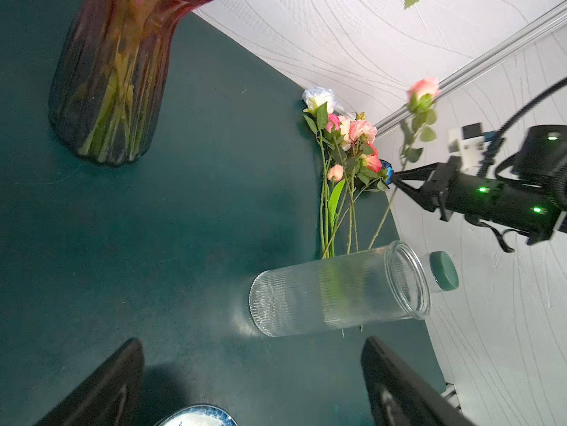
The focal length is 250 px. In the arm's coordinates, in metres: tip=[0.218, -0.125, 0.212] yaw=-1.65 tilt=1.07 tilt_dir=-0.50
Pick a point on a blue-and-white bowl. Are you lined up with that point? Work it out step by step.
Blue-and-white bowl: pixel (200, 423)
Going straight down, the gripper lands at: (128, 348)
Error right in the image ≈ 0.069 m
Error up in the image ≈ -0.059 m
Image right, in the arm's axes = (cos(yaw), sin(yaw)) = (cos(-1.65), sin(-1.65)) = (-0.079, -0.997)
Image up, in the arm's axes = (-sin(yaw), cos(yaw)) = (0.997, -0.079)
Move = error right · image right + error up · image up = 0.069 · (-0.079, -0.997) + (-0.059) · (0.997, -0.079) = (-0.064, -0.064) m
Target = tip + move = (0.218, -0.125) + (-0.064, -0.064) = (0.154, -0.189) m
Distance to move = √((-0.064)² + (-0.064)²) = 0.091 m
Lined up (within 0.02 m)? 0.091 ≥ 0.02, so no
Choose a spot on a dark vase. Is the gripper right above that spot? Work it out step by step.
Dark vase: pixel (107, 88)
Going straight down, the gripper lands at: (128, 348)
Error right in the image ≈ -0.078 m
Error up in the image ≈ 0.191 m
Image right, in the arm's axes = (cos(yaw), sin(yaw)) = (cos(-1.65), sin(-1.65)) = (-0.079, -0.997)
Image up, in the arm's axes = (-sin(yaw), cos(yaw)) = (0.997, -0.079)
Move = error right · image right + error up · image up = -0.078 · (-0.079, -0.997) + 0.191 · (0.997, -0.079) = (0.197, 0.063) m
Target = tip + move = (0.218, -0.125) + (0.197, 0.063) = (0.415, -0.062) m
Distance to move = √(0.197² + 0.063²) = 0.207 m
Lined up (within 0.02 m)? 0.207 ≥ 0.02, so no
